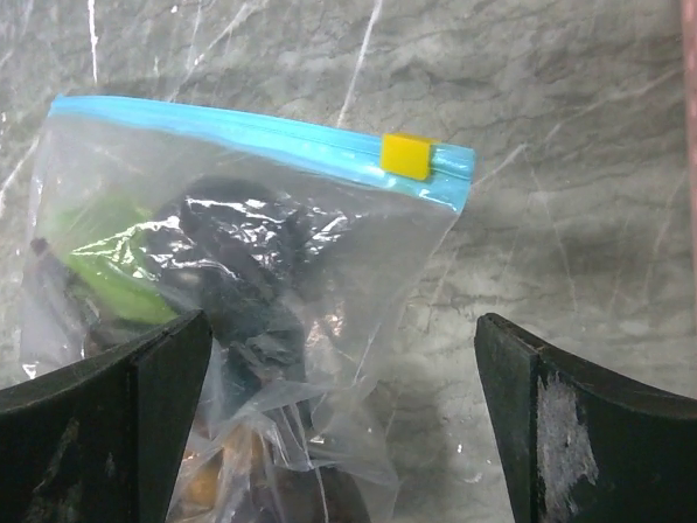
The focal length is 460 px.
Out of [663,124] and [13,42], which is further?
[13,42]

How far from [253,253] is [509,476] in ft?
0.401

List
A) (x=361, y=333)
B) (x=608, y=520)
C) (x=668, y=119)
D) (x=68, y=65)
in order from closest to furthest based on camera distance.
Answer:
(x=608, y=520) < (x=668, y=119) < (x=361, y=333) < (x=68, y=65)

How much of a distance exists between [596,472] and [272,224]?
0.145 metres

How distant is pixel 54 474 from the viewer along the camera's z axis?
2.88 inches

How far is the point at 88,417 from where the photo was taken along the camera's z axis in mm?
82

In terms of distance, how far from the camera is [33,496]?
0.069 m

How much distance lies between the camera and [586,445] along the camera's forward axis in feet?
0.251

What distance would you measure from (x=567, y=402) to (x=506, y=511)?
0.449 ft

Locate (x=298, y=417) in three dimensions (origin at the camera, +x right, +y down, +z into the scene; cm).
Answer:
(-2.1, 6.5, 19.1)

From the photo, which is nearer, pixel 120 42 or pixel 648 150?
pixel 648 150

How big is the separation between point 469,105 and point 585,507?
15.7 centimetres

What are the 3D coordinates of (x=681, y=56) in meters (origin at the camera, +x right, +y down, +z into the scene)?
(0.117, -0.072, 0.157)

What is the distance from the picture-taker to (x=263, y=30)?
0.234 m

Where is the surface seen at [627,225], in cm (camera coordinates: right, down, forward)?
(10.4, -1.3, 16.7)

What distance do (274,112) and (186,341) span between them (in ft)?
0.469

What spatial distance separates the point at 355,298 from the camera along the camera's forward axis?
20.3 cm

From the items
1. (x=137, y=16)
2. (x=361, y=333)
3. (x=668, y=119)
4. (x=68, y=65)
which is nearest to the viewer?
(x=668, y=119)

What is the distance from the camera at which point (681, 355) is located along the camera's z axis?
16.1 cm

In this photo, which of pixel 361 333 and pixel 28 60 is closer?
pixel 361 333

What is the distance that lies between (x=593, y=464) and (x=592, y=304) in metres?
0.113

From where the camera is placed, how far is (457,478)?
200mm

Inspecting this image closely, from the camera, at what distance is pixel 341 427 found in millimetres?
205
